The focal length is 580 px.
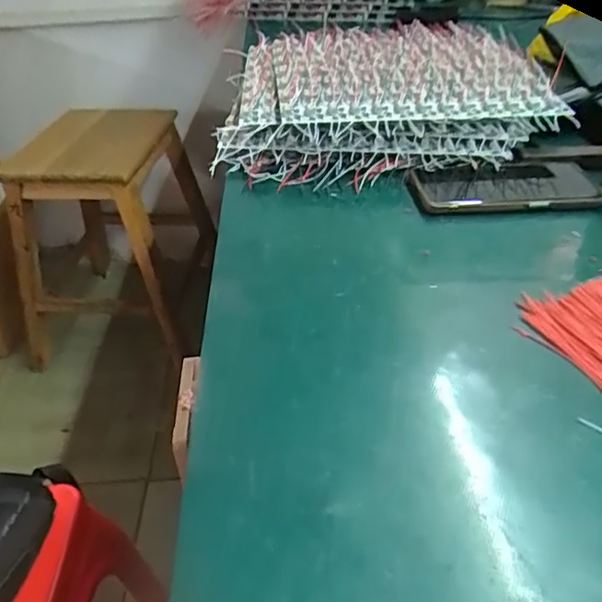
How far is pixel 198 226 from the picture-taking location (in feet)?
5.216

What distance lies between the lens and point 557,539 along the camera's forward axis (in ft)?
0.887

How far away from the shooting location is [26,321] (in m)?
1.337

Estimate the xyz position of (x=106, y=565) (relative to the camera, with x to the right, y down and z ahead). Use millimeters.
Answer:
(-241, 328, 719)

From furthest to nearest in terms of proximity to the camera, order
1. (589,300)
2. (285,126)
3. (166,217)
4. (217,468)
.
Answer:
(166,217), (285,126), (589,300), (217,468)

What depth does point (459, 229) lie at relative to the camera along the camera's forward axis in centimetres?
52.5

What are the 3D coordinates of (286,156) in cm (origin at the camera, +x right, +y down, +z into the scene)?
(-1.5, -14.7, 59.3)

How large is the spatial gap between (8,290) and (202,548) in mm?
1224

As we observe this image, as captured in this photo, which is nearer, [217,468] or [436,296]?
[217,468]

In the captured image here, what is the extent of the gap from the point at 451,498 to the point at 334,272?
21.0 cm

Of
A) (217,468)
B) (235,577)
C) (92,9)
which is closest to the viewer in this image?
(235,577)

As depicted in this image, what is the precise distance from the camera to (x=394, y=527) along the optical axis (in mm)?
278

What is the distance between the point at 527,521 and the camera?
10.97 inches

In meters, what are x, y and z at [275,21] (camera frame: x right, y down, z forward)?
(-0.048, -0.531, 1.104)

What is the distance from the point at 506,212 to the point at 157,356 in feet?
3.199

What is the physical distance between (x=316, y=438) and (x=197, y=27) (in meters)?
1.061

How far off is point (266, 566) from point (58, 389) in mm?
1165

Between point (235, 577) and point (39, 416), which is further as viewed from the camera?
point (39, 416)

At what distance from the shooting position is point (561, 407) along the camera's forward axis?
0.335 m

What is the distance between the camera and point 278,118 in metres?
0.582

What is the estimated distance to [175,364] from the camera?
1313 mm

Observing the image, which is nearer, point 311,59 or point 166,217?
point 311,59

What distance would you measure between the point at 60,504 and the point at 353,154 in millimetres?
499
